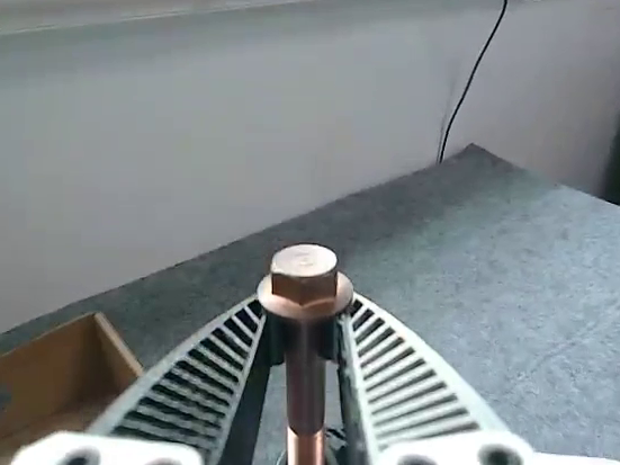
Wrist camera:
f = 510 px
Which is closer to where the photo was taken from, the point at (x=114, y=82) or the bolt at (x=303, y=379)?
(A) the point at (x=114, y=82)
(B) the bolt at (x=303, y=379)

(B)

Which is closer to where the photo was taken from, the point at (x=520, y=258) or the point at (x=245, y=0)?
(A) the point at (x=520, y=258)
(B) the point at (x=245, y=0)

(B)

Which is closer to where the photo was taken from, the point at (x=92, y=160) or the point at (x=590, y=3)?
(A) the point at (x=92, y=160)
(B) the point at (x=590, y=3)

(A)

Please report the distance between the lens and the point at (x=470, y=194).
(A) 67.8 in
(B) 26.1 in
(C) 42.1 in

(B)

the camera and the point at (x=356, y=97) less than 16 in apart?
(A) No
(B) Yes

(A)

